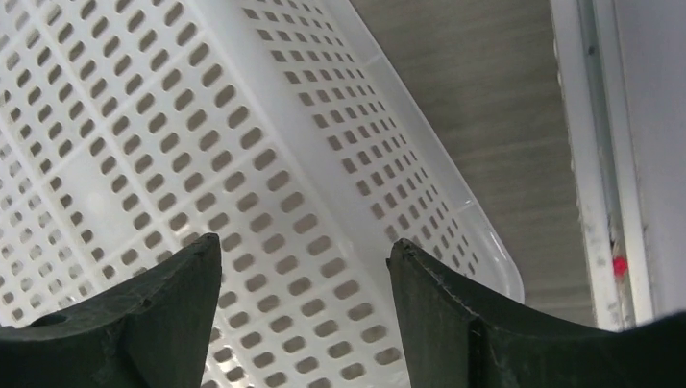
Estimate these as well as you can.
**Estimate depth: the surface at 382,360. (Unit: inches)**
I'd estimate 5.8 in.

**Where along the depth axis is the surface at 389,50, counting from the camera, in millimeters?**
234 mm or so.

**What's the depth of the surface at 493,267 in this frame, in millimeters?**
232 mm.

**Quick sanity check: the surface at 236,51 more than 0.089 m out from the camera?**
yes

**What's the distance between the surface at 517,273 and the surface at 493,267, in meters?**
Close to 0.014 m.

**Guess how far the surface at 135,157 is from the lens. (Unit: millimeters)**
It's 161 mm away.

